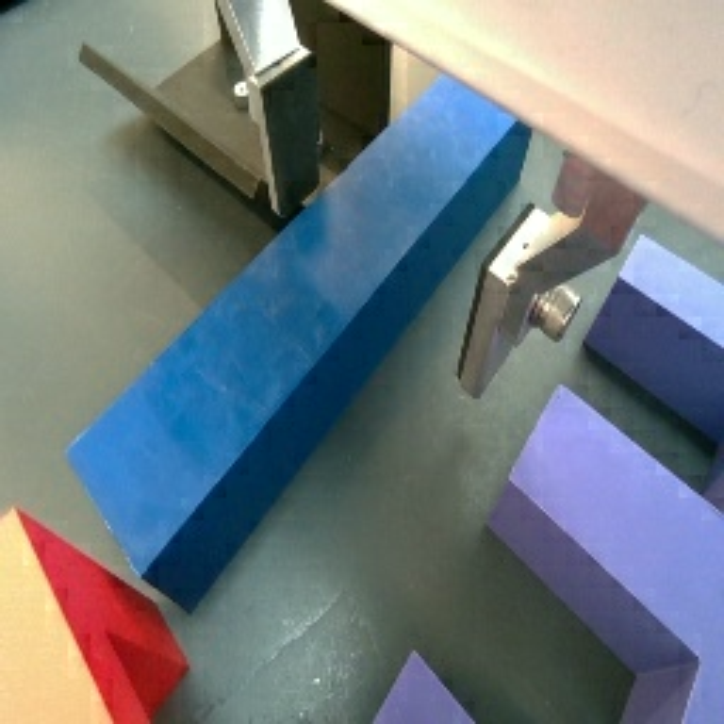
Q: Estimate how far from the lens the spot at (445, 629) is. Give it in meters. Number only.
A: 0.133
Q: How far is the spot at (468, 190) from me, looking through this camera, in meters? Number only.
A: 0.168
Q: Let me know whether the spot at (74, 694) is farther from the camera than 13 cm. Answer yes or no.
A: no
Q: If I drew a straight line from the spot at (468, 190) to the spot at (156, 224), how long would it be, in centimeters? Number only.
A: 14.2
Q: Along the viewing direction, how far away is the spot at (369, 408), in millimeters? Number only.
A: 165
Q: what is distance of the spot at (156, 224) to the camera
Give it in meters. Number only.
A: 0.207
